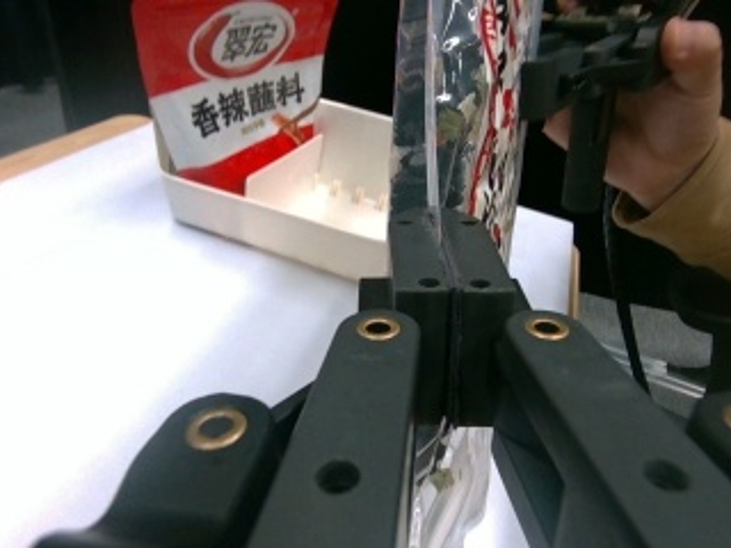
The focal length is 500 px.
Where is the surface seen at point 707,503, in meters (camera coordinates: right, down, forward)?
(0.032, 0.022, 0.045)

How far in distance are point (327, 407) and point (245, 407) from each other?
1.0 cm

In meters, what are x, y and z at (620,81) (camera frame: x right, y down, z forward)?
(0.118, -0.089, 0.221)

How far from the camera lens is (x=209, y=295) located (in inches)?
14.60

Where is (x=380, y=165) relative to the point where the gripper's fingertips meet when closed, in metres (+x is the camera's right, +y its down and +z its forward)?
(0.003, -0.101, 0.377)

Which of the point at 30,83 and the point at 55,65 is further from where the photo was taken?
the point at 30,83

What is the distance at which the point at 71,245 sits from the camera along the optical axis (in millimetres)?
399

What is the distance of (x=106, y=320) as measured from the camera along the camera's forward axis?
0.34 meters

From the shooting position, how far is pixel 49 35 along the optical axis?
1295 millimetres

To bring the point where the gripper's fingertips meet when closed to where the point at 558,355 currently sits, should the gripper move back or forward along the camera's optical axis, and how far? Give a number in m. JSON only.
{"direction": "back", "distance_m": 0.038}

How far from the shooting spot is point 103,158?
52.8 centimetres

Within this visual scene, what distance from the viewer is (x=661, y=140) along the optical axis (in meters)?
0.28

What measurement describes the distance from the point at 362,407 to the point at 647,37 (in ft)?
0.81

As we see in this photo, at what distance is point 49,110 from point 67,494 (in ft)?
8.13

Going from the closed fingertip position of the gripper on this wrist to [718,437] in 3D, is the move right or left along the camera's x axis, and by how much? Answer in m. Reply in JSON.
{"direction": "right", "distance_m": 0.028}

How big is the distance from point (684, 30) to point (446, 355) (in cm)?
22.8

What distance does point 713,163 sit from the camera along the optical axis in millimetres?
285

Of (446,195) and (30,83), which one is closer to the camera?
(446,195)

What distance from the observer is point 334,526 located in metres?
0.05

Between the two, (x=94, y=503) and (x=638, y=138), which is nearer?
(x=94, y=503)

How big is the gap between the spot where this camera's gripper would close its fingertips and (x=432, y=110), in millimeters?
44

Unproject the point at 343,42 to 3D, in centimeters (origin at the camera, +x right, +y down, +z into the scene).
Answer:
(-3.8, -42.6, 91.4)

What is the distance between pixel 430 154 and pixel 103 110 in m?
1.47

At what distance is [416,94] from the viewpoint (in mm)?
128

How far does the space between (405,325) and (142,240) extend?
1.275 ft

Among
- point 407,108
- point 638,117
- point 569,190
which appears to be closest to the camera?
point 407,108

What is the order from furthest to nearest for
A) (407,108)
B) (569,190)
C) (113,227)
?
(113,227)
(569,190)
(407,108)
